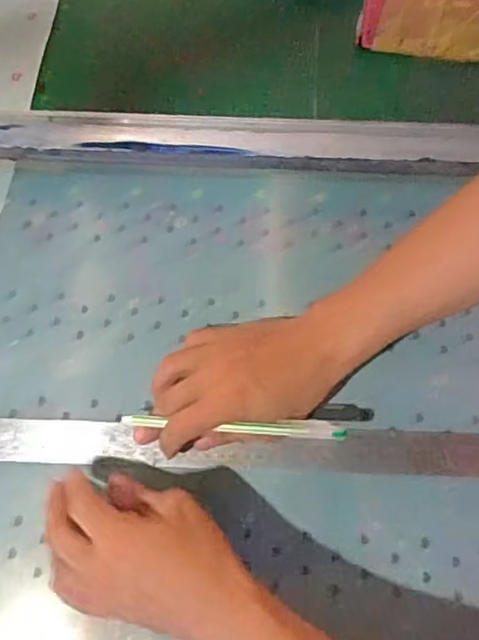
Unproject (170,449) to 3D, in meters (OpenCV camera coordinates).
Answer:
(-0.048, 0.089, 0.471)

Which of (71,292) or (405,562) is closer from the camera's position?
(405,562)

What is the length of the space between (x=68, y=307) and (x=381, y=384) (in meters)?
0.268

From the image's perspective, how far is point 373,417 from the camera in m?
0.488

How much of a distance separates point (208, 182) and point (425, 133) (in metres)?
0.200

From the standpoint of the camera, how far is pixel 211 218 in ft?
1.750

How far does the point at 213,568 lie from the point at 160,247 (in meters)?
0.254

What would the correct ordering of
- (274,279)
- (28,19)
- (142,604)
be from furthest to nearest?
(28,19) > (274,279) > (142,604)

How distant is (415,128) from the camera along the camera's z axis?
1.655 feet

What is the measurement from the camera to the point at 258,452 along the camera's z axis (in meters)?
0.487

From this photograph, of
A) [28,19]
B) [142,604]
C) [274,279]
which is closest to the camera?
[142,604]

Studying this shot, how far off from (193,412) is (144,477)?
0.077 meters

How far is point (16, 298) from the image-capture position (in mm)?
535

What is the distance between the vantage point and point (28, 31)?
59.6 cm

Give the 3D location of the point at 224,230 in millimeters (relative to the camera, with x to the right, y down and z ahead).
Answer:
(-12, -82, 531)

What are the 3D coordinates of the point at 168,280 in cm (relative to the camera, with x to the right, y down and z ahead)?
(-6.0, -3.8, 53.0)

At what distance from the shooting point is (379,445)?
483mm

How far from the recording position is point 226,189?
0.537 metres

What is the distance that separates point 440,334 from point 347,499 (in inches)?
5.75

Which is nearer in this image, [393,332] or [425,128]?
[393,332]

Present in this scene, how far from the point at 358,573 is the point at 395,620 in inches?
1.46

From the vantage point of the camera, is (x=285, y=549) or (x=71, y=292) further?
(x=71, y=292)

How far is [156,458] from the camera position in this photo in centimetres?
49.8
